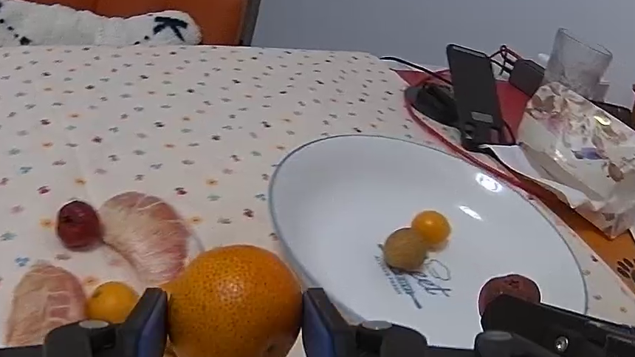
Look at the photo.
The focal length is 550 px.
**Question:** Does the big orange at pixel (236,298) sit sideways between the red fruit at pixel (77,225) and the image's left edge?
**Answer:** no

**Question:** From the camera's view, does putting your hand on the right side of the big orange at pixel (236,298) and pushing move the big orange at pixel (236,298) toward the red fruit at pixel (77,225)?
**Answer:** yes

